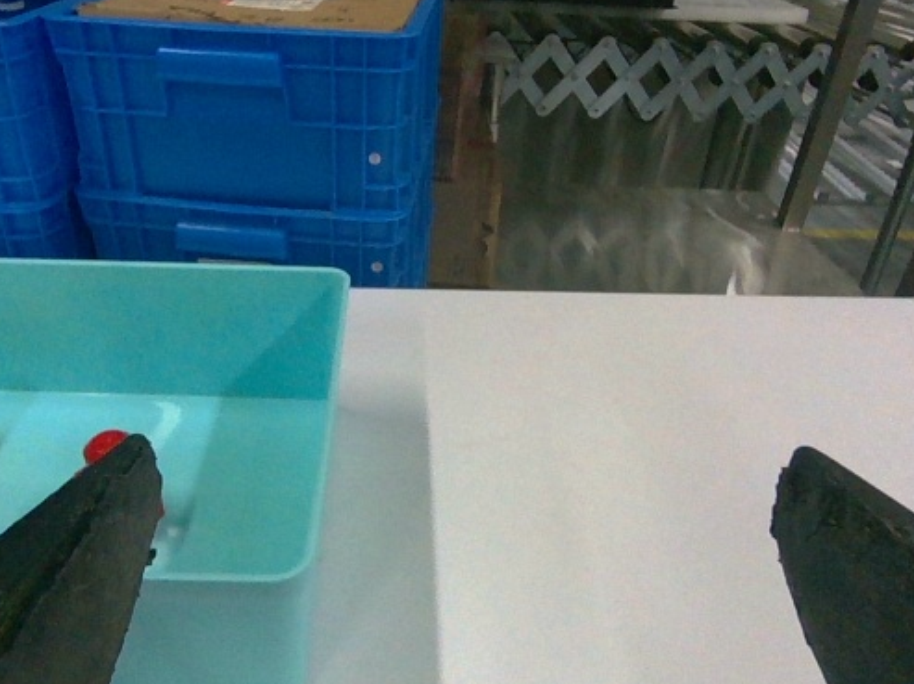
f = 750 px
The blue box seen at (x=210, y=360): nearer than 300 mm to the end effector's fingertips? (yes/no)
no
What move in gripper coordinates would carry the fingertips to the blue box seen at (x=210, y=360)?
left: 135 mm, then down: 210 mm, then forward: 326 mm
